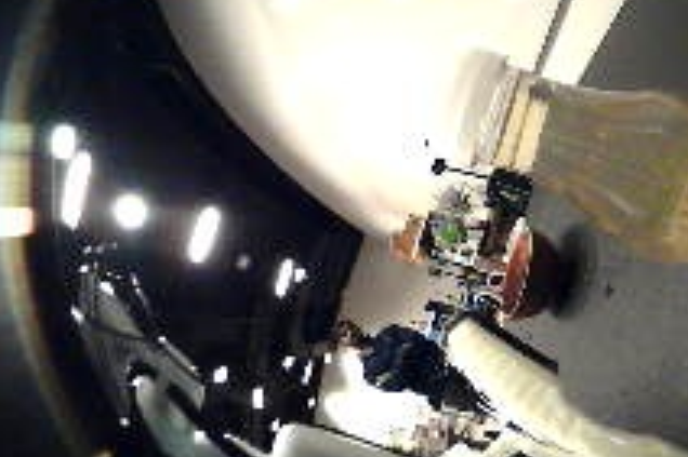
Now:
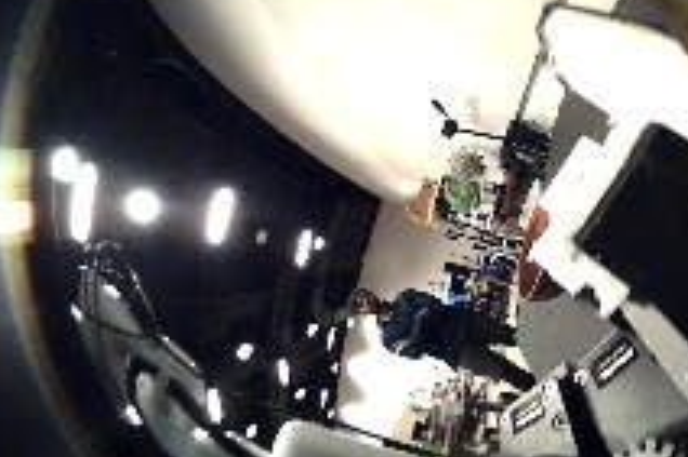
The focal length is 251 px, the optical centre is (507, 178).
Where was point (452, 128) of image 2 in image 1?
[441, 166]
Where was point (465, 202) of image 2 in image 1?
[450, 238]
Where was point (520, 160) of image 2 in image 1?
[505, 198]
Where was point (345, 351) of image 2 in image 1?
[322, 386]
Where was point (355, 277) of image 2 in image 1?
[334, 311]
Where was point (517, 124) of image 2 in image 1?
[502, 170]
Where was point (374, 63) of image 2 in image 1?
[371, 101]
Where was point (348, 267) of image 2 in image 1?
[328, 301]
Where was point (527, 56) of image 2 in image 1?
hidden
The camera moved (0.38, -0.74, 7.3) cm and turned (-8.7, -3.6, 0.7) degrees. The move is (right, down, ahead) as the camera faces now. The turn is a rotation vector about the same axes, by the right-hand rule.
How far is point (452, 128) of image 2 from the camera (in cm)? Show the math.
In image 1: (441, 166)
Lens distortion: small
With the camera's turn undone = (441, 166) rotated by (8.7, 3.6, -0.7) degrees = (456, 128)
Parallax in x = 456 - 452 = 4 px, too small to triangulate
Depth ≈ 128.6 cm
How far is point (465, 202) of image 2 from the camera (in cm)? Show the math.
In image 1: (450, 238)
Lens distortion: small
With the camera's turn undone = (450, 238) rotated by (8.7, 3.6, -0.7) degrees = (468, 199)
Parallax in x = 468 - 465 = 3 px, too small to triangulate
Depth ≈ 159.2 cm
